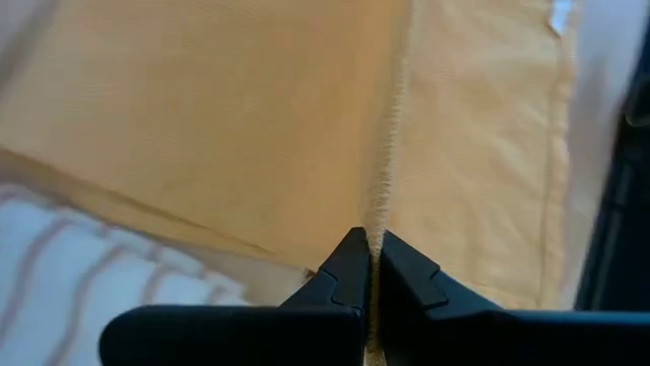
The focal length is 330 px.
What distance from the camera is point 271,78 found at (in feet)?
0.756

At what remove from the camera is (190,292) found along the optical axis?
0.176m

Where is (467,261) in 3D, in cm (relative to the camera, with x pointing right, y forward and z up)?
(9.8, 22.8, -5.3)

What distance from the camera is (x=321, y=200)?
22.0 centimetres

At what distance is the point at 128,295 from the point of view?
0.172 m

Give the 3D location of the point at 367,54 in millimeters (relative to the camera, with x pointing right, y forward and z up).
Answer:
(29, 243, 97)

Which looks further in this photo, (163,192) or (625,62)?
(625,62)

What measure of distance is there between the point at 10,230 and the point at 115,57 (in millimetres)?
121

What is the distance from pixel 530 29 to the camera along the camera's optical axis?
268mm

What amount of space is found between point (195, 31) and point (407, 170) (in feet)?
0.585

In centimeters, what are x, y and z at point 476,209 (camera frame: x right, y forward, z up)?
(10.7, 23.5, -1.7)

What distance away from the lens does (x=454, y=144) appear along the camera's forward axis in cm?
24.1

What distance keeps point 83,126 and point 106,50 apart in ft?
0.179

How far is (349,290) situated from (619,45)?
0.352 m

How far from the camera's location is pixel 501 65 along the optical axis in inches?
10.17

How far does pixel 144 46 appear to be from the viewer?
0.729ft

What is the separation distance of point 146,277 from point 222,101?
0.120 m

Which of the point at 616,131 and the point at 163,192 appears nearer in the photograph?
the point at 163,192

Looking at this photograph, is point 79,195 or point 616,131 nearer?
point 79,195

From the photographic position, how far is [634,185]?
0.255 meters

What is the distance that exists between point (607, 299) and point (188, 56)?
1.139ft
